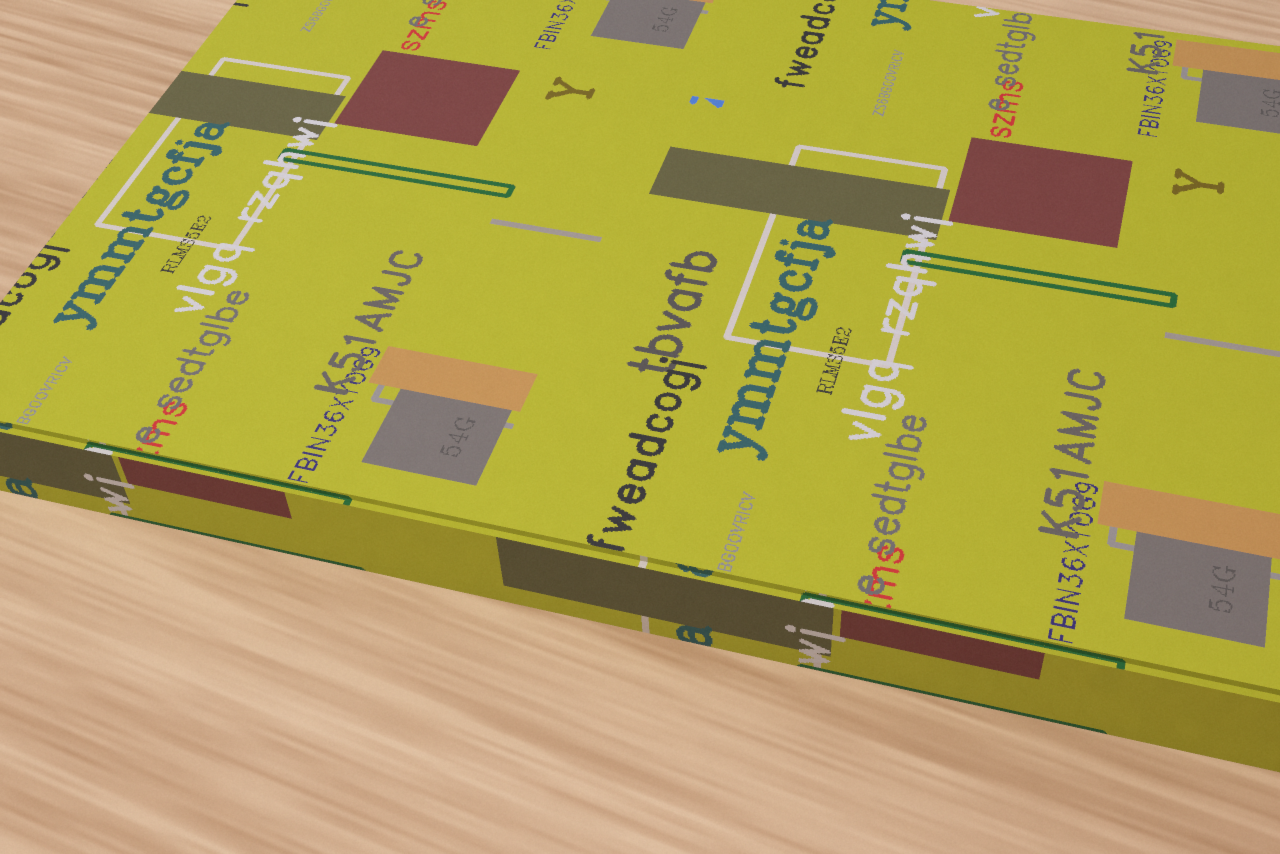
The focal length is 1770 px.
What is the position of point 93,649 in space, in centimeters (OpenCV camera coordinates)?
(-6.9, 2.8, 22.5)

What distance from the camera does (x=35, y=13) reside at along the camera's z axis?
323mm

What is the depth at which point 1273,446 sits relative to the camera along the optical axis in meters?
0.221

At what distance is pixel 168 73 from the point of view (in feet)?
1.013

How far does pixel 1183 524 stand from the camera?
0.213 meters

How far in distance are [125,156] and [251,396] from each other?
0.059m

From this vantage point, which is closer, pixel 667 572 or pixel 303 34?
pixel 667 572

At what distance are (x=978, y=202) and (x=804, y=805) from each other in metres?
0.096

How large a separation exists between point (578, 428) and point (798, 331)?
0.034m

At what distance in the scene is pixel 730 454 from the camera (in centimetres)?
22.4

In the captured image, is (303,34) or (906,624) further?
(303,34)

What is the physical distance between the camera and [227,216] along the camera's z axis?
10.22 inches

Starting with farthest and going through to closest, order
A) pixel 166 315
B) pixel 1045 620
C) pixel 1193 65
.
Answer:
pixel 1193 65 > pixel 166 315 > pixel 1045 620

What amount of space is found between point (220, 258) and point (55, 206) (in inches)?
1.90

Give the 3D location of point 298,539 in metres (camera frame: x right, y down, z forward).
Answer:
(-0.045, 0.015, 0.231)

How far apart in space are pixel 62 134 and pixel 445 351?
0.101 metres

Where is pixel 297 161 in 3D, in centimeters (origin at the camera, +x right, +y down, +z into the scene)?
(-5.2, -4.0, 26.8)

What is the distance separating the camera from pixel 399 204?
26.0 centimetres

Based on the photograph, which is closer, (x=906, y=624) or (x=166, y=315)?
(x=906, y=624)

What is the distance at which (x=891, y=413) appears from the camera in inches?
8.95

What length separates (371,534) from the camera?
225 millimetres

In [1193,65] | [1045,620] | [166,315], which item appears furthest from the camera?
[1193,65]

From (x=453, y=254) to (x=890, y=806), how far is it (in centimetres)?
10.0
